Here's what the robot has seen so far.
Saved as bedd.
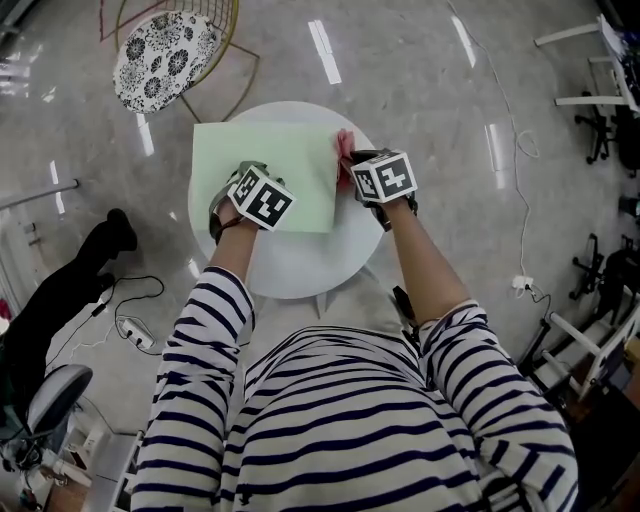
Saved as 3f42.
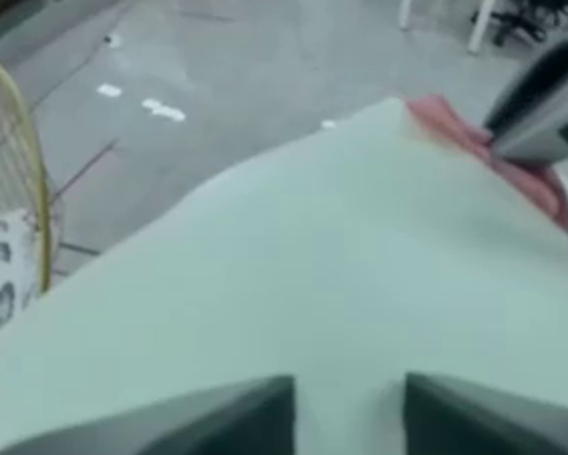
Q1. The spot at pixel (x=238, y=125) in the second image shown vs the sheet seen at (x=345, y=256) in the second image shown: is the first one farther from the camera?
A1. Yes.

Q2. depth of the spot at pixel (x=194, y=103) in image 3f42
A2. 1.41 m.

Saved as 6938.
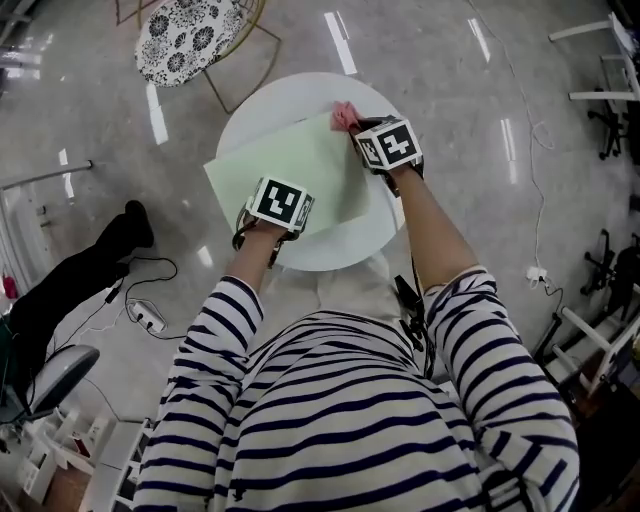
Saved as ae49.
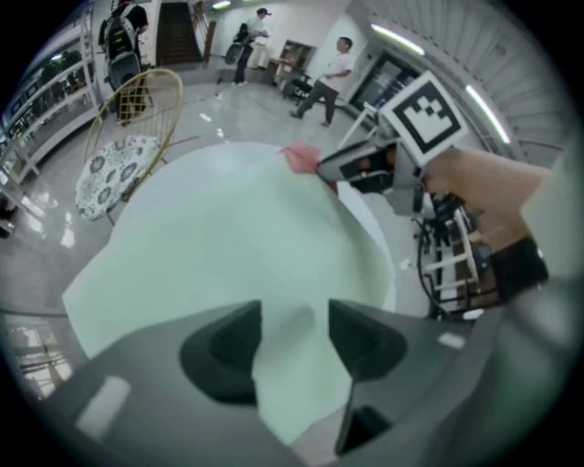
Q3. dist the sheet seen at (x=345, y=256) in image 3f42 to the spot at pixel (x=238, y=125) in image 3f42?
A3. 1.26 m.

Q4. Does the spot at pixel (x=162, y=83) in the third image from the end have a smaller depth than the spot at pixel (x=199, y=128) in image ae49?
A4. No.

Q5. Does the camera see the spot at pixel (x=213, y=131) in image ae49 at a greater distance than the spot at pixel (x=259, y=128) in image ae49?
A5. No.

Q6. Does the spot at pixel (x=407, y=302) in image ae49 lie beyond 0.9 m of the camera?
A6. Yes.

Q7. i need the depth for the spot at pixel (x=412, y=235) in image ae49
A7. 1.81 m.

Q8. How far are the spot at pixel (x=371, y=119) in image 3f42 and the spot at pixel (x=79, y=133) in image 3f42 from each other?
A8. 1.68 m.

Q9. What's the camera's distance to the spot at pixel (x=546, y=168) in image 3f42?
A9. 0.13 m.

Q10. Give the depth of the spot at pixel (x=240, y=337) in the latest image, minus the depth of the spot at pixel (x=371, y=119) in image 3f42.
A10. -0.12 m.

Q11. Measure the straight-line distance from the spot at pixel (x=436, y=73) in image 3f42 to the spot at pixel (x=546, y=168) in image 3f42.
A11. 1.65 m.

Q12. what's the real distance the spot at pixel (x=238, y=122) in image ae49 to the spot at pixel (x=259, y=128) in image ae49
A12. 0.26 m.

